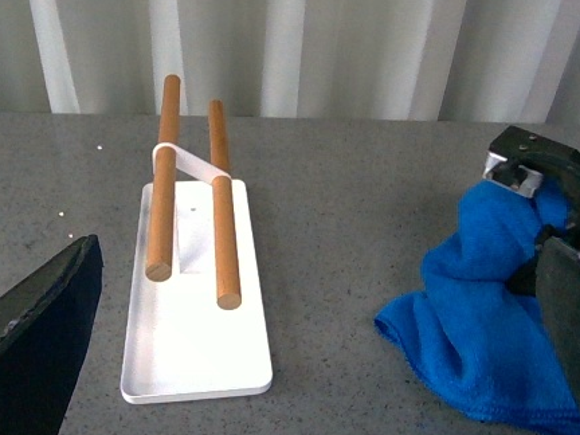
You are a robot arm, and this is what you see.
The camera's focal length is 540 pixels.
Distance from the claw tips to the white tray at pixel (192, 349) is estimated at 34 centimetres.
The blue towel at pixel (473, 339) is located 29 centimetres from the end effector's fingertips.
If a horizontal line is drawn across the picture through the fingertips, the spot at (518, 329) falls below it.
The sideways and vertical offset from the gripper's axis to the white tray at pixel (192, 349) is 6 centimetres to the left and 27 centimetres down.
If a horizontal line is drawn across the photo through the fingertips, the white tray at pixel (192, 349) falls below it.
